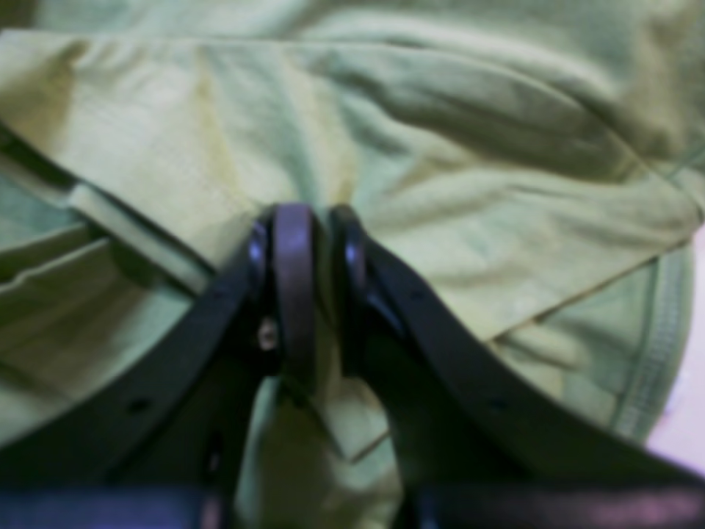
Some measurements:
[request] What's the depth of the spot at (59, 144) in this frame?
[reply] About 3.7 inches from the camera.
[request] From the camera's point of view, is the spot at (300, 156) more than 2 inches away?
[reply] yes
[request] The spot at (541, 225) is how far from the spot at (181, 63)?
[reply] It comes to 4.1 inches.
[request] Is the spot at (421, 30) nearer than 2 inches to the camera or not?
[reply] no
